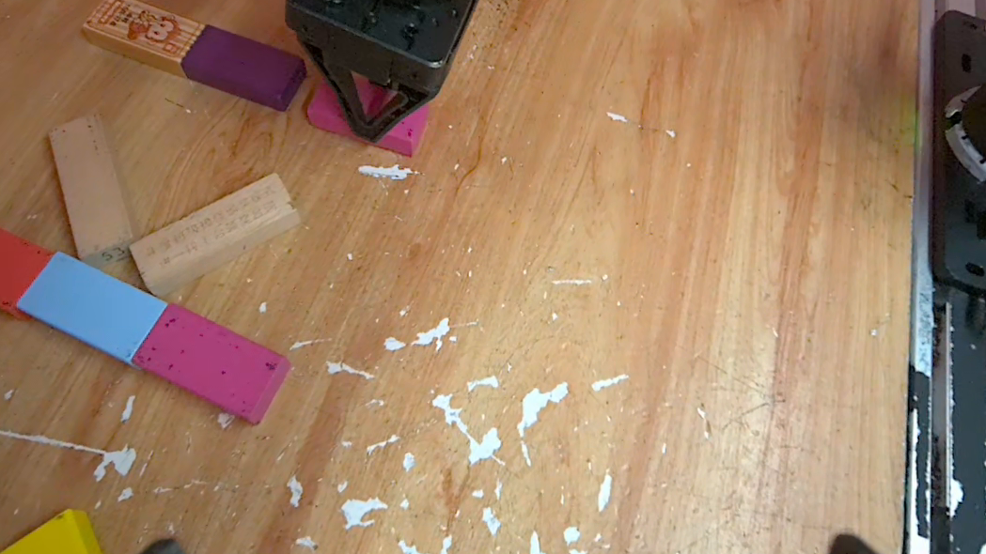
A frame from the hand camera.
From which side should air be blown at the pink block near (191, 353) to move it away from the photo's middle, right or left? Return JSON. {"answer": "right"}
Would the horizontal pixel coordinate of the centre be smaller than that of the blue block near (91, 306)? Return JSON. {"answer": "no"}
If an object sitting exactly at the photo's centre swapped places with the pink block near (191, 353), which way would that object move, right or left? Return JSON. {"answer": "left"}
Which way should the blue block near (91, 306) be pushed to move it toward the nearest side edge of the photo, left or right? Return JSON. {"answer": "left"}
